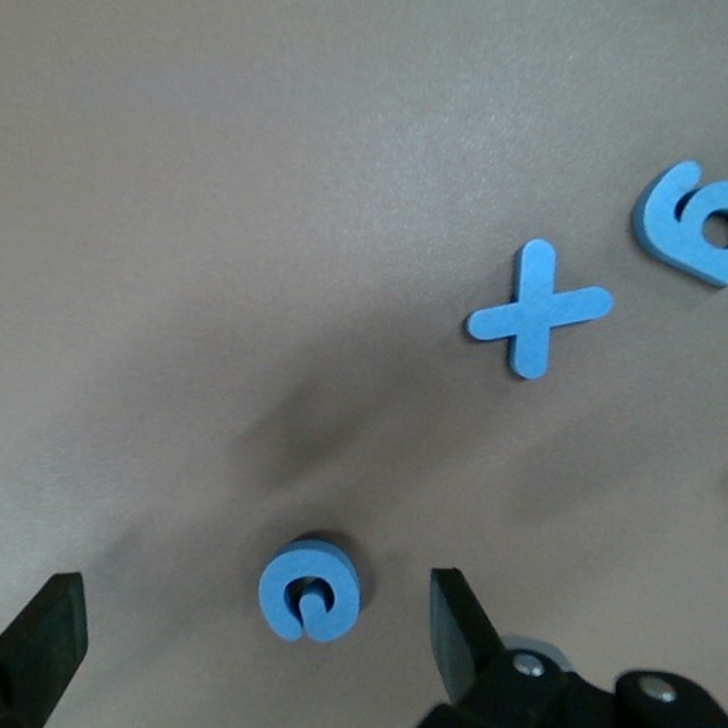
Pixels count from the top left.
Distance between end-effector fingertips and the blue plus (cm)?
10.3cm
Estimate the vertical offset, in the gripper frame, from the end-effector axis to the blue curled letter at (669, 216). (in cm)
up by 10.0cm
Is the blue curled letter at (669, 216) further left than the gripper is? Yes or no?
no
